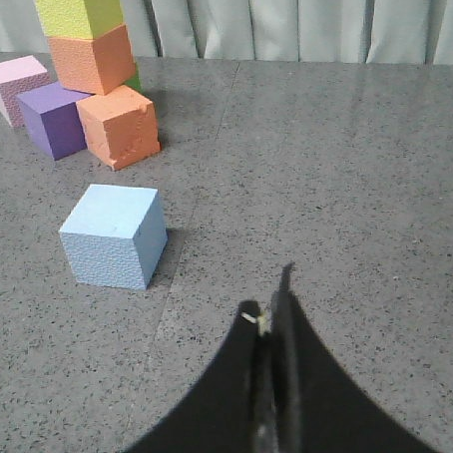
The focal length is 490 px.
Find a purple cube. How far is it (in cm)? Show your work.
Position in the image: (49, 111)
Edge pixels: (49, 84), (72, 153)
Apparent span = sqrt((72 - 49)^2 + (153 - 84)^2) = 73 px
Actual span: about 8.2 cm
Depth = focal length * actual span / apparent span = 490 * 8.2 / 73 = 55.0 cm
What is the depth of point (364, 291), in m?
0.402
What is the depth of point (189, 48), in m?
0.773
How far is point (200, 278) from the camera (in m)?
0.415
